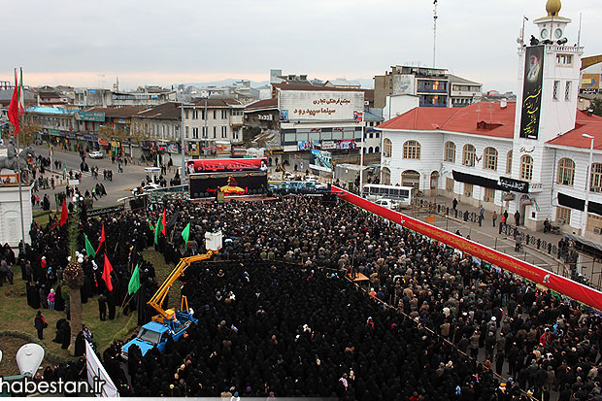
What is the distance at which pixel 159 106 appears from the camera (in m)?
67.1

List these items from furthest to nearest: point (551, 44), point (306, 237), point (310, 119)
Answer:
point (310, 119) → point (551, 44) → point (306, 237)

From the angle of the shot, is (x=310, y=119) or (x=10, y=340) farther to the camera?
(x=310, y=119)

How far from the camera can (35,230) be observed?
25.4 meters

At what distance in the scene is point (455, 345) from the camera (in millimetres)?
16413

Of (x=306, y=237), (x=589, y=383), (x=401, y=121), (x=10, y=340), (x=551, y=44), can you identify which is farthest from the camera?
(x=401, y=121)

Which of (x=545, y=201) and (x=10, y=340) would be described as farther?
(x=545, y=201)

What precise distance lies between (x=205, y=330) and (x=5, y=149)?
36.5 meters

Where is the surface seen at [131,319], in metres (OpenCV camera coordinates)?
(-5.55, 3.91, 18.61)

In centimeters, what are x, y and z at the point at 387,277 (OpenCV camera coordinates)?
(316, 279, 2061)

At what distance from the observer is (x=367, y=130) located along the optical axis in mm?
65148

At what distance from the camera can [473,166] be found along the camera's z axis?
130 ft

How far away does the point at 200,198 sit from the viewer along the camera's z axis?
37462 mm

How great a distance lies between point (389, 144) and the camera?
146 feet

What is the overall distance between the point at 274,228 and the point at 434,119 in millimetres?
21626

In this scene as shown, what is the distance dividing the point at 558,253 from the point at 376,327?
1557 centimetres

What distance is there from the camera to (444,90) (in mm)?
72273

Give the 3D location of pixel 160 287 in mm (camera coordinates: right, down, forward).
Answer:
(-4695, 2925, 19015)

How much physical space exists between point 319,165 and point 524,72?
2099 centimetres

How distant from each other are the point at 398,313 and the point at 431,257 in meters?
6.41

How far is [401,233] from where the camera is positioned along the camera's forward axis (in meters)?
27.3

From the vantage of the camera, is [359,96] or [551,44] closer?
[551,44]

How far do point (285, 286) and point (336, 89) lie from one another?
164 feet
